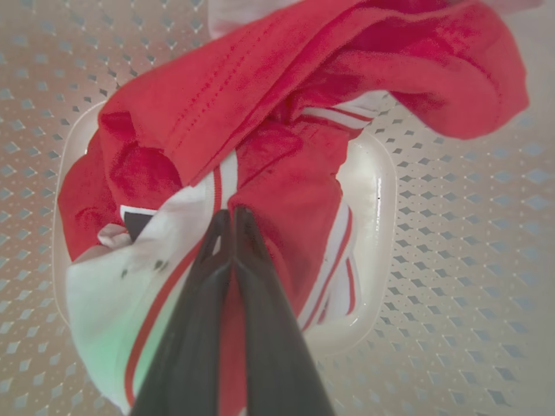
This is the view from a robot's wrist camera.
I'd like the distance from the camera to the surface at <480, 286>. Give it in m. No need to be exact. About 0.19m
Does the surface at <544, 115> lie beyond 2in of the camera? Yes
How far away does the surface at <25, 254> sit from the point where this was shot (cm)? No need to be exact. About 15cm
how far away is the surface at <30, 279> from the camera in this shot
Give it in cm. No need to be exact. About 16cm
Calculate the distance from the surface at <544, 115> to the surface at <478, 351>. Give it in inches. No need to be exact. About 5in
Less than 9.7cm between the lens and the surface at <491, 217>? No
